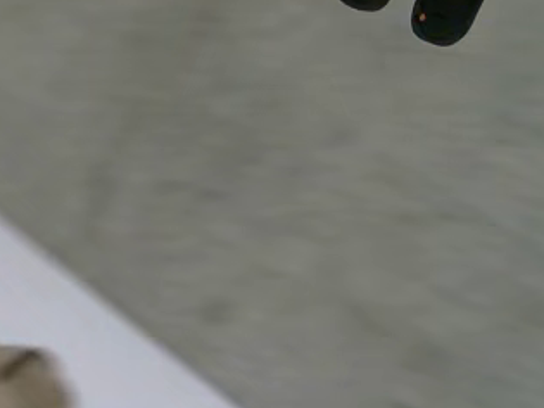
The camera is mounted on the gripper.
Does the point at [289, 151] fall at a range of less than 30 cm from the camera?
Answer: no
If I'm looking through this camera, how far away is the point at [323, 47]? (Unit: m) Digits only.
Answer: 0.665
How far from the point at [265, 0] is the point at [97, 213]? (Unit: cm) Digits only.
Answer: 28.4
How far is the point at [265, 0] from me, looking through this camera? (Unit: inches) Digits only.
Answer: 26.4
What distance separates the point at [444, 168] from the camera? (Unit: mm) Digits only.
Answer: 659
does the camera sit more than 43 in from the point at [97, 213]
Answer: no
